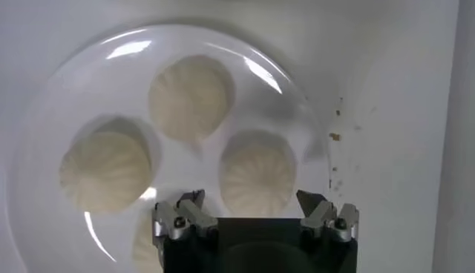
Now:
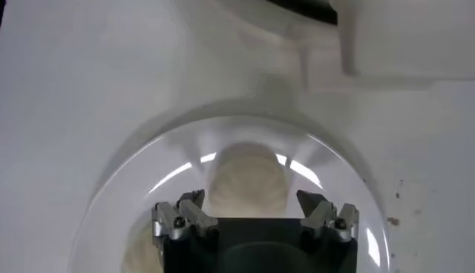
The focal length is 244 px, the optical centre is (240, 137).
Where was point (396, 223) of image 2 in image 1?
[338, 139]
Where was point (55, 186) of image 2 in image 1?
out of view
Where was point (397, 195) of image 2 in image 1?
[337, 112]
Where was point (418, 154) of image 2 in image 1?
[355, 73]
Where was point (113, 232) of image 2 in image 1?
[55, 143]
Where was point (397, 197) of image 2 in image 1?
[338, 114]
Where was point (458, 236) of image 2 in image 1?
[395, 150]
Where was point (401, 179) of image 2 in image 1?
[340, 97]
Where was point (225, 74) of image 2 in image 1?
out of view
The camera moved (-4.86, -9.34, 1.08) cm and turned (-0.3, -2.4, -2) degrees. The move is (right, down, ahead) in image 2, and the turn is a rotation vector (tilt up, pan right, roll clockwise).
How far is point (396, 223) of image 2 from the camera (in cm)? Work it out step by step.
Match in image 1: (338, 139)
Lens distortion: small
Corrected for the turn = (338, 139) rotated by (0.3, 2.4, 2) degrees = (350, 141)
Shift in y = 141 - 223 = -82 px
Pixels from centre = 141 - 137 = 4 px
Depth = (focal length * move down - pixels from centre * move ahead) / shift = (244 * (-9.34) - 4 * 1.08) / (-82) = (-2278.96 - 4.32) / (-82) = -2283.28 / (-82) = 27.8 cm
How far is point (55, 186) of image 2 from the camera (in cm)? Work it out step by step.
Match in image 1: out of view, so can't triangulate
Depth: about 24.4 cm
